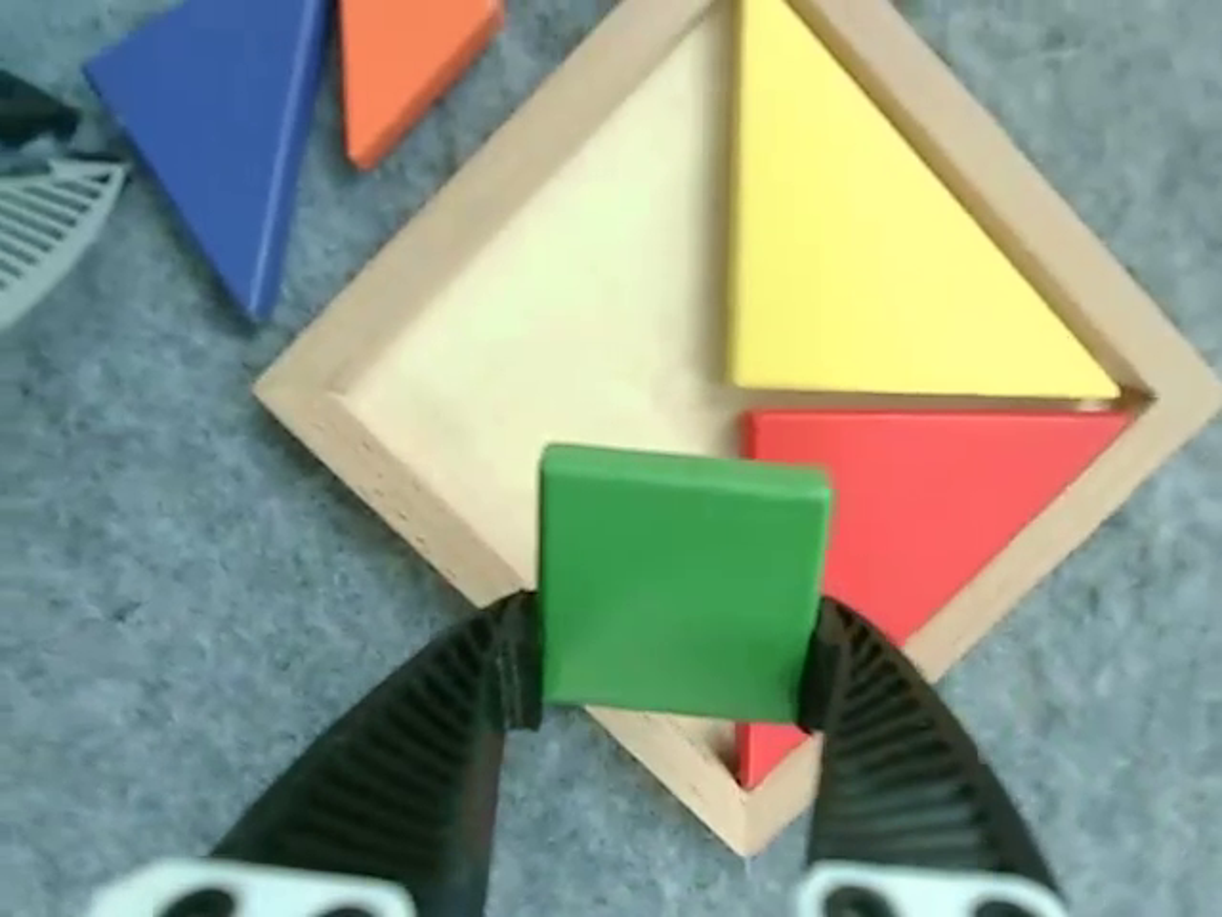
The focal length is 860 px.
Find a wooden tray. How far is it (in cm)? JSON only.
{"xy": [384, 469], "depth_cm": 14.5}
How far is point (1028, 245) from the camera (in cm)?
14.7
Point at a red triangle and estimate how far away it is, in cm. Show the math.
Pixel: (955, 497)
Endpoints: (936, 411), (936, 612)
Apparent size = 612 - 411 = 201 px
Real size ≈ 3.6 cm
Distance = focal length · real size / apparent size = 860 · 3.6 / 201 = 15.4 cm
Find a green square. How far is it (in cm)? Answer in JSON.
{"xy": [682, 575], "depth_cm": 10.9}
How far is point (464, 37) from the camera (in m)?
0.140
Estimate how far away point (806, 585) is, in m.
0.108
